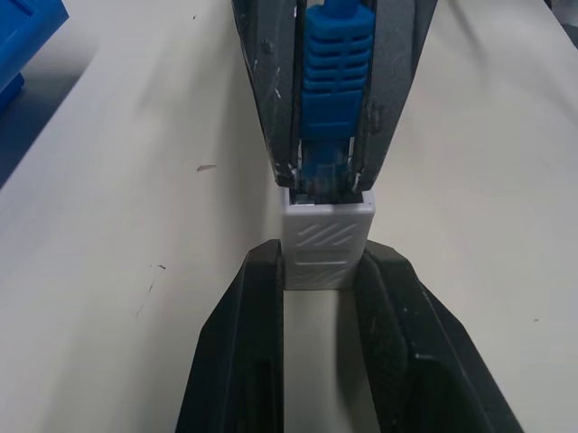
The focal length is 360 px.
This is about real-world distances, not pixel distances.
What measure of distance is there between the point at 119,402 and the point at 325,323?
5.3 centimetres

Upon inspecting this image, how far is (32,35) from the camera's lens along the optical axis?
12.1 centimetres

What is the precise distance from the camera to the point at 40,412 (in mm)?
81

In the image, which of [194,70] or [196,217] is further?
[194,70]

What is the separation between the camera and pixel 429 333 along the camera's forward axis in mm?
62

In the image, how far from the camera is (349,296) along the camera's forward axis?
96mm

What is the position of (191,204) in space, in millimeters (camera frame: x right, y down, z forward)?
(-32, -4, 115)

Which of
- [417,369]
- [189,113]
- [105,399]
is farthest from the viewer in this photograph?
[189,113]

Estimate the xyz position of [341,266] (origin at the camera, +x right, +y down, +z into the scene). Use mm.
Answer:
(13, 12, 86)

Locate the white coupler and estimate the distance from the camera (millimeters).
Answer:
(327, 242), 79 millimeters

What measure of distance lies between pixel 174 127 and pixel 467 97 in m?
0.12

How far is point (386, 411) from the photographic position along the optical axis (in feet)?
0.22

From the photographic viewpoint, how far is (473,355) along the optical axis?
0.199 ft

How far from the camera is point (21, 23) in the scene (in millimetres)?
118

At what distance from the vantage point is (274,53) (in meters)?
0.06

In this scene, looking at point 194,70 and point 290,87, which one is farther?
point 194,70

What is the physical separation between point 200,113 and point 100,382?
10.1cm
